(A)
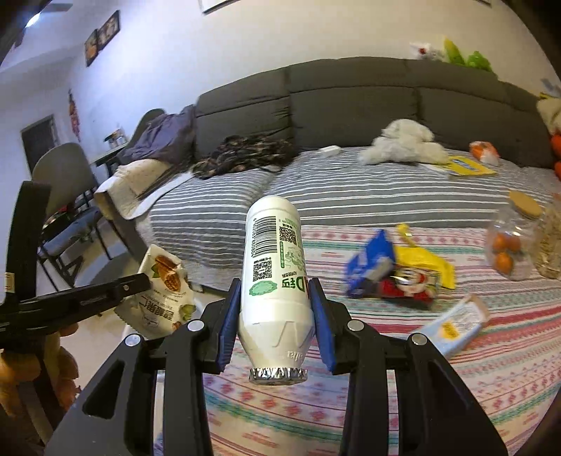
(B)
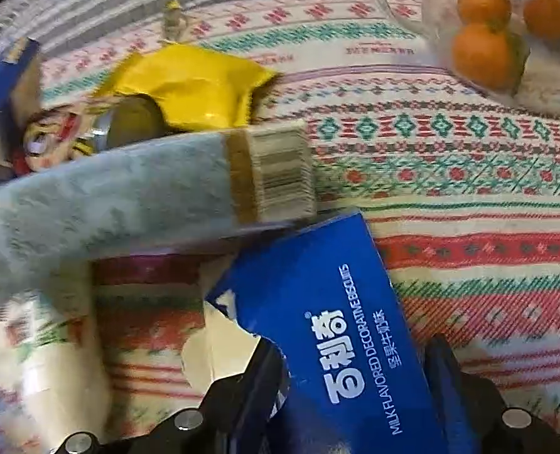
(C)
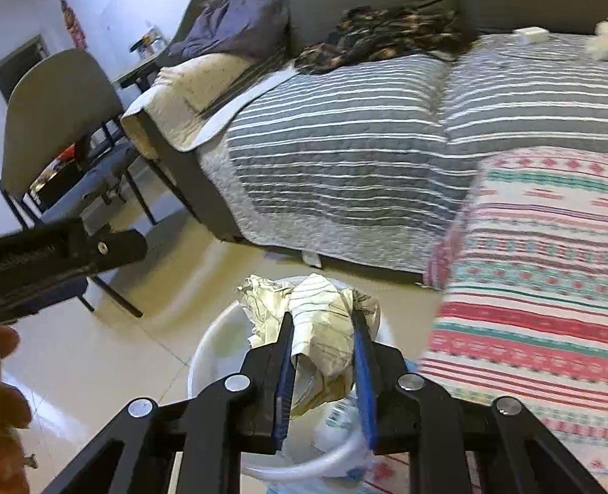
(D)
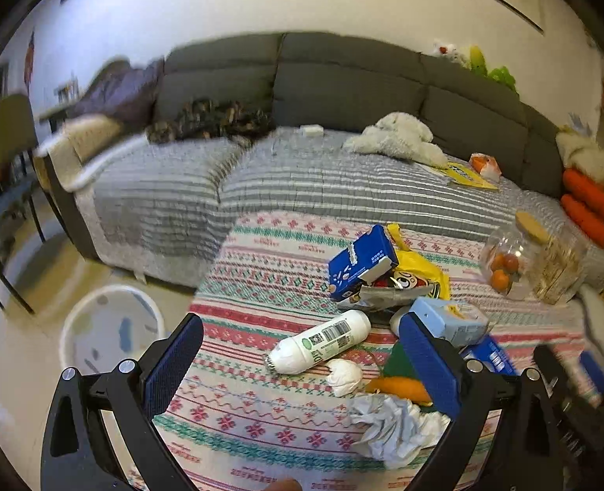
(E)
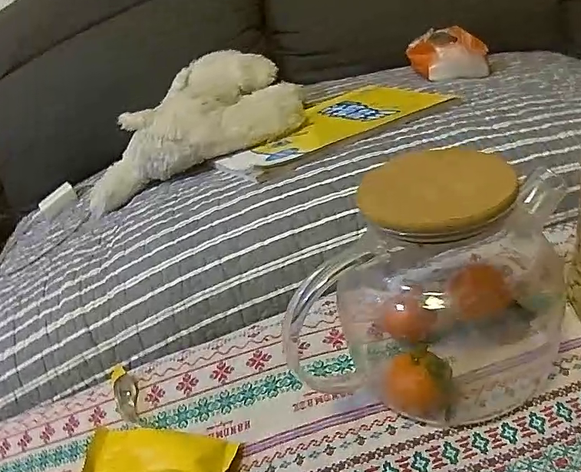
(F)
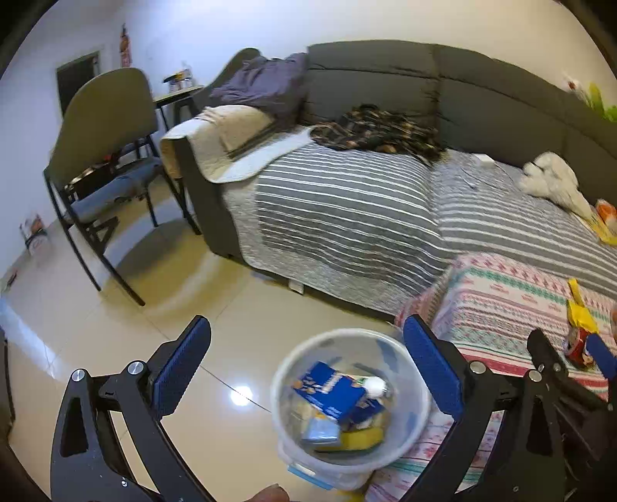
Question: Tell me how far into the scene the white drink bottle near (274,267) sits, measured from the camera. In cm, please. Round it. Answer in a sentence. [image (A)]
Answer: Its depth is about 11 centimetres.

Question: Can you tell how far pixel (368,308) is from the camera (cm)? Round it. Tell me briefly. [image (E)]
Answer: About 24 centimetres from the camera.

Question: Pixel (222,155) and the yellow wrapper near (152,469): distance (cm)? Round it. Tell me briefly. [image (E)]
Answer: Somewhere around 37 centimetres.

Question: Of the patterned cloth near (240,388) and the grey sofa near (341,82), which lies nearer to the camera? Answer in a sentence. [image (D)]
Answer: The patterned cloth is closest.

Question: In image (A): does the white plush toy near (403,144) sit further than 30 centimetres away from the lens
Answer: Yes

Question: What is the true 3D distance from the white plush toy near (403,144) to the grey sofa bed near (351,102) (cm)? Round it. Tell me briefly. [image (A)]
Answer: Roughly 38 centimetres.

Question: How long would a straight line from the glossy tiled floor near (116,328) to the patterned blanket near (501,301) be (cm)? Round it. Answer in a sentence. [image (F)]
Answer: My estimate is 112 centimetres.

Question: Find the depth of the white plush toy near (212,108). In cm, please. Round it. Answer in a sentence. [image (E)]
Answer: I'd estimate 55 centimetres.

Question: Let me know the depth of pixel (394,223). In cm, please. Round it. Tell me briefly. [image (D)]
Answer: 43 centimetres.

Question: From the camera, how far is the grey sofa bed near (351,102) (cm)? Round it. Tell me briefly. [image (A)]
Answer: Roughly 73 centimetres.

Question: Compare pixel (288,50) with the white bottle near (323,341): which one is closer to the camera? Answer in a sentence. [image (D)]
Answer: The white bottle near (323,341) is nearer.

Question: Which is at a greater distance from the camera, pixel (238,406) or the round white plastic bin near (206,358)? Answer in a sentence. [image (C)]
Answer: My answer is the round white plastic bin near (206,358).

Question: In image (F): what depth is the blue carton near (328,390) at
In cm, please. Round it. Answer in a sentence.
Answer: It's roughly 27 centimetres from the lens.

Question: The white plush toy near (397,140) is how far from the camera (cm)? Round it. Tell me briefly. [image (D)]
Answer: Somewhere near 54 centimetres.

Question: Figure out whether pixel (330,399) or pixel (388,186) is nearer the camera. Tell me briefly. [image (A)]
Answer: Should be pixel (330,399).

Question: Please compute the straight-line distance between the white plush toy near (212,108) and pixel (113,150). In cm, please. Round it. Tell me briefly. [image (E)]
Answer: Around 32 centimetres, point to point.

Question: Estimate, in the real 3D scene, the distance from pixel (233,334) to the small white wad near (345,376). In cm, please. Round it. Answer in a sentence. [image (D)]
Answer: My estimate is 13 centimetres.

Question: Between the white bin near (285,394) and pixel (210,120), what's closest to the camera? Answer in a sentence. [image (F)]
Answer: I'd say the white bin near (285,394).

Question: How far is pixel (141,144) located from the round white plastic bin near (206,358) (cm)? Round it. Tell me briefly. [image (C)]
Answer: Looks like 77 centimetres.

